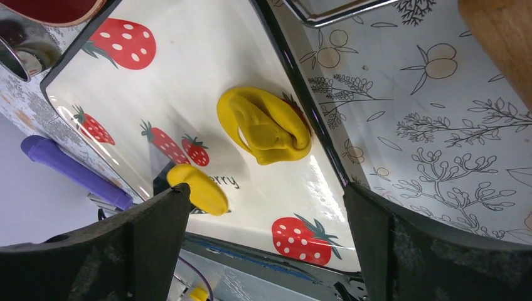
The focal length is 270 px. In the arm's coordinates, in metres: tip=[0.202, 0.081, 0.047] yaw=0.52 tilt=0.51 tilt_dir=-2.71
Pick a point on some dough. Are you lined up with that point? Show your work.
Dough: at (266, 125)
Spot straight below the gripper: (285, 160)
Error right in the image ≈ -0.014 m
Error up in the image ≈ 0.020 m
Image right, in the arm's axes = (cos(yaw), sin(yaw)) = (cos(0.52), sin(0.52)) = (0.868, 0.497)
Image up, in the arm's axes = (-sin(yaw), cos(yaw)) = (-0.497, 0.868)
Move = error right × image right + error up × image up = -0.014 × (0.868, 0.497) + 0.020 × (-0.497, 0.868) = (-0.022, 0.010) m
Goal = tip + move = (0.202, 0.081) + (-0.022, 0.010) = (0.180, 0.091) m
Distance to move = √((-0.022)² + 0.010²) = 0.024 m
Lined up (within 0.02 m)? 0.024 ≥ 0.02, so no
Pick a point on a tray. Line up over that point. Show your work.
Tray: at (188, 81)
Spot straight below the gripper: (285, 160)
Error right in the image ≈ -0.086 m
Error up in the image ≈ 0.017 m
Image right, in the arm's axes = (cos(yaw), sin(yaw)) = (cos(0.52), sin(0.52)) = (0.868, 0.497)
Image up, in the arm's axes = (-sin(yaw), cos(yaw)) = (-0.497, 0.868)
Move = error right × image right + error up × image up = -0.086 × (0.868, 0.497) + 0.017 × (-0.497, 0.868) = (-0.083, -0.028) m
Goal = tip + move = (0.202, 0.081) + (-0.083, -0.028) = (0.119, 0.053) m
Distance to move = √((-0.083)² + (-0.028)²) = 0.088 m
Lined up to begin with (within 0.02 m)? 0.088 ≥ 0.02, so no
